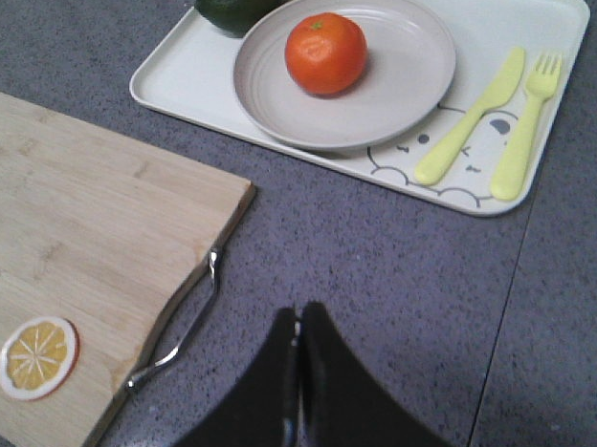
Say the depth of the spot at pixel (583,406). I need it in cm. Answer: approx. 28.5 centimeters
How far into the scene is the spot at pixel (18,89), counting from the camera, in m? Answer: approx. 0.503 meters
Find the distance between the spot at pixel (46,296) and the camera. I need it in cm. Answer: approx. 35.8 centimeters
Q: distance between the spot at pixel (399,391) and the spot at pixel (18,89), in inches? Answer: approx. 19.0 inches
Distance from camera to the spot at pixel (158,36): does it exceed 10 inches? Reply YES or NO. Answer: YES
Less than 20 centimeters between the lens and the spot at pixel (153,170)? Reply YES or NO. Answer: NO
